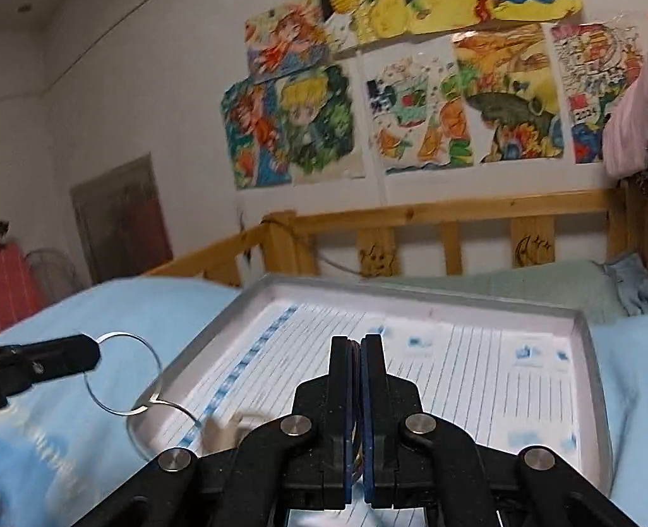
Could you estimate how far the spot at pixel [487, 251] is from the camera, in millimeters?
974 mm

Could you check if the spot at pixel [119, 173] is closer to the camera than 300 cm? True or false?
True

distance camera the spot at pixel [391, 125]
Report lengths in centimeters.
101.8 cm

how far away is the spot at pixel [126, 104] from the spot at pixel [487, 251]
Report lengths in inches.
63.2 in

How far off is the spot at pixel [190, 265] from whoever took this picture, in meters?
0.917 m

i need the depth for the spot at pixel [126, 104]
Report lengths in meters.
1.510 m

